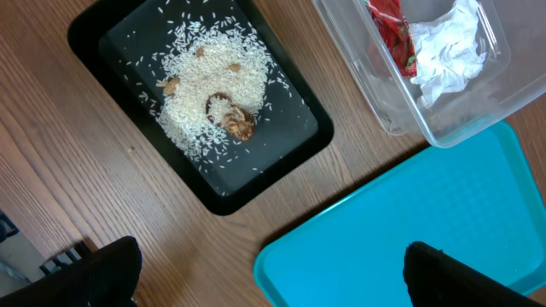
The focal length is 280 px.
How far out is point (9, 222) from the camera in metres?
0.360

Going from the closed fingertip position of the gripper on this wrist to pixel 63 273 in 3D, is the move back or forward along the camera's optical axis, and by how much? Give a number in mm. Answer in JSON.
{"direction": "back", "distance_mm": 29}

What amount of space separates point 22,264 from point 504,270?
0.715 meters

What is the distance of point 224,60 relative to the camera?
335mm

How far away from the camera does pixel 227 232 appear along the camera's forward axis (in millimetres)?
389

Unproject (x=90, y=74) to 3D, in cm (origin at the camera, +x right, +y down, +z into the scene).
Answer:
(-22.1, -9.6, 32.9)

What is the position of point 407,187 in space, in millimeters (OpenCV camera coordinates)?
(189, 47, 394)

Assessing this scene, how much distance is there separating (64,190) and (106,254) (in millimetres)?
361

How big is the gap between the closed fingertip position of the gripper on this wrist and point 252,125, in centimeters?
26.1

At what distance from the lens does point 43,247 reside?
0.371 m

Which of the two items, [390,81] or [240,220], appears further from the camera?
[240,220]

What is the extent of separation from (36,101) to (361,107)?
0.403 m

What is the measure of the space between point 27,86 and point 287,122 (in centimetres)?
31.4

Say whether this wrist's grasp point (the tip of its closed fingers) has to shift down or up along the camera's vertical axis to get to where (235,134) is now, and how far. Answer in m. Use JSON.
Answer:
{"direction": "up", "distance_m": 0.058}

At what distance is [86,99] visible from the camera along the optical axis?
335mm

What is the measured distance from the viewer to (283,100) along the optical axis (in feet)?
1.162

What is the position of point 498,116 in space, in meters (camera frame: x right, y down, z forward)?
(0.222, -0.038, 0.272)

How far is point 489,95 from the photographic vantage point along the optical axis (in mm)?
335

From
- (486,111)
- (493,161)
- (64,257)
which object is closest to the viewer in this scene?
(486,111)

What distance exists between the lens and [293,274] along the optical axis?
0.410 m

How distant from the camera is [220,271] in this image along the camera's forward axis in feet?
1.316

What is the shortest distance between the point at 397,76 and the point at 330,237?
24.4 cm

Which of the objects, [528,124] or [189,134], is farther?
[528,124]

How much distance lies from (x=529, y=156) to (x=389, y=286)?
282 millimetres

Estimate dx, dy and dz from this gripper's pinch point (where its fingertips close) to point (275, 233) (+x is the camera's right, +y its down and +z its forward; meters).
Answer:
(0.003, 0.079, 0.300)

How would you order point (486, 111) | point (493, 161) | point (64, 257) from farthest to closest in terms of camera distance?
point (493, 161)
point (64, 257)
point (486, 111)

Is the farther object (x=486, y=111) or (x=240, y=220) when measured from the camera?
(x=240, y=220)
